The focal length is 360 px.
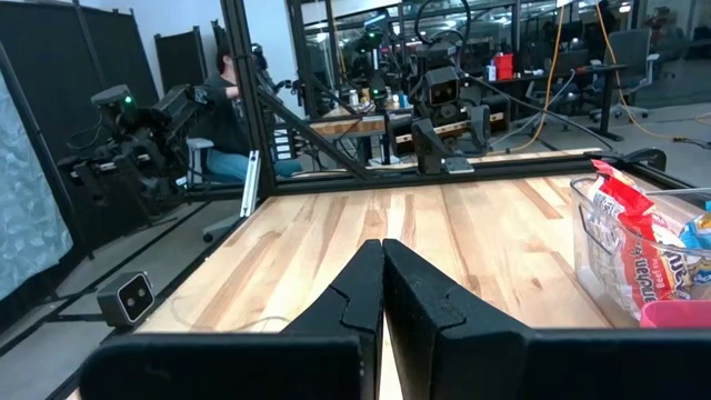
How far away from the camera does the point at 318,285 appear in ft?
1.475

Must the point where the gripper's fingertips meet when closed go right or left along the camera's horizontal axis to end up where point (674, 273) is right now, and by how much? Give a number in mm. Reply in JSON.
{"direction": "right", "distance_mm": 247}

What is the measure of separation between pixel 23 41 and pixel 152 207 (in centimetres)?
266.7

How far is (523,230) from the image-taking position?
1.699ft

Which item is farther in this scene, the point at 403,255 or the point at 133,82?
the point at 133,82

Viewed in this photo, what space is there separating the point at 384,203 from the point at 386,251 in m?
0.588

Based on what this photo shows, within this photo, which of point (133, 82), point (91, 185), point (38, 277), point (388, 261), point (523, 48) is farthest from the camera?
point (523, 48)

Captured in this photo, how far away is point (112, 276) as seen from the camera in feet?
7.842

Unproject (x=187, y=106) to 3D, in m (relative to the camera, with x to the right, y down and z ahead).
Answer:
(-0.394, -0.226, 0.859)

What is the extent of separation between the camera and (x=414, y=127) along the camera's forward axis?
0.553 m

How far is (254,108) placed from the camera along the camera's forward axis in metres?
0.759

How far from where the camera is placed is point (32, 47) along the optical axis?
2444mm

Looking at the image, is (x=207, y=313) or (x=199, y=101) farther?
(x=199, y=101)

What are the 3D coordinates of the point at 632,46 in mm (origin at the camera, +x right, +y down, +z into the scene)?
(3108, -1721, 3980)

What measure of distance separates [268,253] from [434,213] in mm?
280

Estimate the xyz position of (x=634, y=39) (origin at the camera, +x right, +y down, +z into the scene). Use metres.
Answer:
(3.118, -1.787, 3.962)

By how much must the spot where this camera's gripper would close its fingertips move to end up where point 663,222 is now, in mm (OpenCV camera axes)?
(243, -1, 183)

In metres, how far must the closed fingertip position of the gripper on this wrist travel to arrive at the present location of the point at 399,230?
0.464

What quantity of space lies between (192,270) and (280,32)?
124.72 inches

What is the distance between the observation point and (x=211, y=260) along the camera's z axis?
21.42 inches

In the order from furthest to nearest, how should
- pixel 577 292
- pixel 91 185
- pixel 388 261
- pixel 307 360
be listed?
pixel 91 185, pixel 577 292, pixel 388 261, pixel 307 360

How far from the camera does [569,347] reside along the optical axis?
0.035 metres

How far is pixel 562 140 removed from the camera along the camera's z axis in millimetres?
4004

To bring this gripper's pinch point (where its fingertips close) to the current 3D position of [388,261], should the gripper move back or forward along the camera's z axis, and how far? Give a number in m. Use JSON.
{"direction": "back", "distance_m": 0.019}

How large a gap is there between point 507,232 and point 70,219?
3.032m

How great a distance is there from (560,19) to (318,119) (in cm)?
342.5

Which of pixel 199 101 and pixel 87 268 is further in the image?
pixel 87 268
